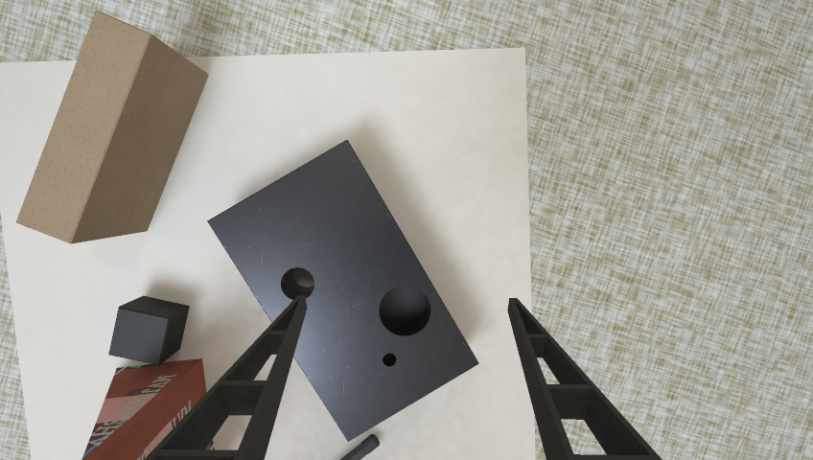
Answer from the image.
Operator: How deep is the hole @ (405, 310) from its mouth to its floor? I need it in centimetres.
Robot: 2.9
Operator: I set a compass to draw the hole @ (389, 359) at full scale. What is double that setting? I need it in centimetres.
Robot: 1.0
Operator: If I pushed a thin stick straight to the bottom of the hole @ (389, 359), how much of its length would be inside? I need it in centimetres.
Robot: 1.4
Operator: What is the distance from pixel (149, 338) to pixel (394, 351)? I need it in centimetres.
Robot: 17.4
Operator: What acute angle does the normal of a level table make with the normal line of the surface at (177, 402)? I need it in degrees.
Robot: 90
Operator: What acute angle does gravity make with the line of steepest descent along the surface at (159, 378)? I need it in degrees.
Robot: 0
